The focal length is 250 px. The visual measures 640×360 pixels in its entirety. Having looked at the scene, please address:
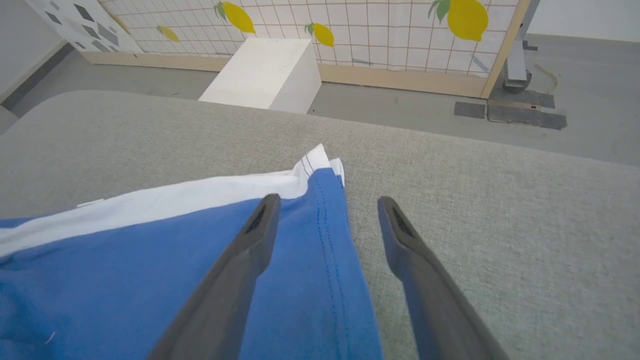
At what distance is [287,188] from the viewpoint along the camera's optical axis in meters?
0.182

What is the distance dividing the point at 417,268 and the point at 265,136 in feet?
0.626

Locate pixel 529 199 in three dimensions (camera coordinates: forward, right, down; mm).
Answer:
(158, 137, 13)

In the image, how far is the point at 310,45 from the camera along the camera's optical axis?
2.257 ft

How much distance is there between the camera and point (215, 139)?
24.3 centimetres

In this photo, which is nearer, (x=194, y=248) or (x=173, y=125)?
(x=194, y=248)

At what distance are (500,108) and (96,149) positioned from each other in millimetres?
807

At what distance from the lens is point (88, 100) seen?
35.1 cm

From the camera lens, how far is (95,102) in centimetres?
34.2

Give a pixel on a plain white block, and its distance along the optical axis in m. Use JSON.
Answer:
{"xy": [265, 75], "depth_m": 0.643}

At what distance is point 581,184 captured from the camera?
0.520 ft

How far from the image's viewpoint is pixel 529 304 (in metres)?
0.127

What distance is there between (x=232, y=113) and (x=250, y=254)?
0.219m

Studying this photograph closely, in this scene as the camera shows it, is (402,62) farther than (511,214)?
Yes

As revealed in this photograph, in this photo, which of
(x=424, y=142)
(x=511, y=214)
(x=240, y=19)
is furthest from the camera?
(x=240, y=19)

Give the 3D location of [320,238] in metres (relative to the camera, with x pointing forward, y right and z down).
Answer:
(0.154, 0.001, 0.037)

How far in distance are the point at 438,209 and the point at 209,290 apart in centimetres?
14.7

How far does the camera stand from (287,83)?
2.047 feet
